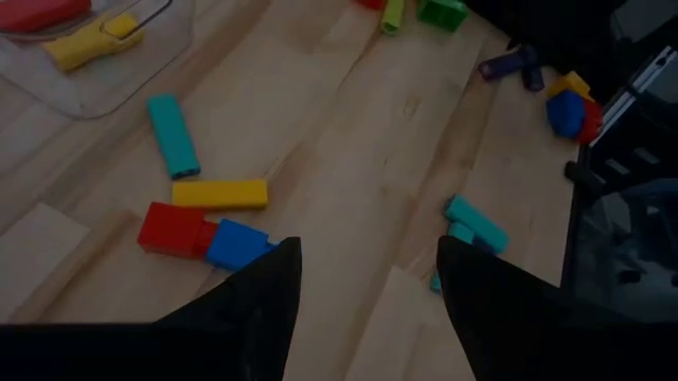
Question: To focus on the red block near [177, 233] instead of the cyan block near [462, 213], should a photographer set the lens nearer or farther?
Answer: Nearer

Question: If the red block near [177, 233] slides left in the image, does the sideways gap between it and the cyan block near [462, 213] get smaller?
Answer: No

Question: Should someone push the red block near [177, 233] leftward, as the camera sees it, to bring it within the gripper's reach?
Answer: No

